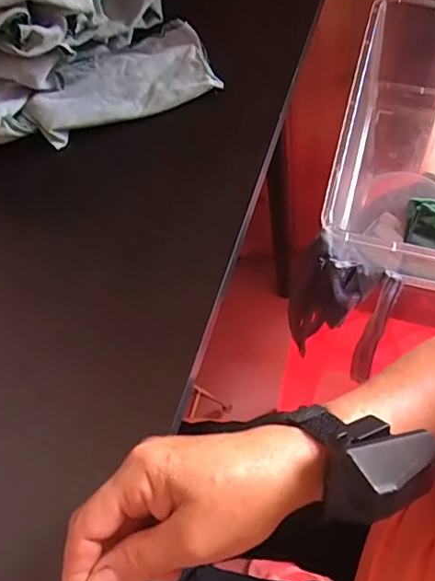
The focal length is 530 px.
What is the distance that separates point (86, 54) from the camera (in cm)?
54.1

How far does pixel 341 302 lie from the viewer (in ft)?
1.809

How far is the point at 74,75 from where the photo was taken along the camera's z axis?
525 millimetres

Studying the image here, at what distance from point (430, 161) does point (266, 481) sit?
25.94 inches

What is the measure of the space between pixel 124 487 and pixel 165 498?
2.1 centimetres

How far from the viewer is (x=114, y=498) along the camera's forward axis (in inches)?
10.40

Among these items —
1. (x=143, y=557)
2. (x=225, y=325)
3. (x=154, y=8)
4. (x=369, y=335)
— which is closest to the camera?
(x=143, y=557)

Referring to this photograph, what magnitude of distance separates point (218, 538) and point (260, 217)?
2.934 ft

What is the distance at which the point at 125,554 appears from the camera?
0.263 m

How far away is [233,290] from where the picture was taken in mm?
1183

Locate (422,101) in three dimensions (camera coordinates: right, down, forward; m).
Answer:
(0.269, -0.245, 0.678)

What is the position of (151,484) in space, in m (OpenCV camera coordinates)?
(-0.032, 0.095, 0.262)

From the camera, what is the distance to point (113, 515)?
26.3 centimetres

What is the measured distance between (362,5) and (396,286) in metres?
0.449

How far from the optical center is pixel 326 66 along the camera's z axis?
83.1 centimetres

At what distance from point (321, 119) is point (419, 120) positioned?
25.9 centimetres

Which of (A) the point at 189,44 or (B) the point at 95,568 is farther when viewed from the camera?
(A) the point at 189,44

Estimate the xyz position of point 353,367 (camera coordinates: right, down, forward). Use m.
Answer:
(0.178, 0.101, 0.676)

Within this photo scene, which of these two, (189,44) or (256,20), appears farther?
(256,20)

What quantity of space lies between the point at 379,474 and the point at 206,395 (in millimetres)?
834

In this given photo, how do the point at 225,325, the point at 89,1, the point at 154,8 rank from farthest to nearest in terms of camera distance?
1. the point at 225,325
2. the point at 154,8
3. the point at 89,1

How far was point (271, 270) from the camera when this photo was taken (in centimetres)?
122.0

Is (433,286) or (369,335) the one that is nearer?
(433,286)
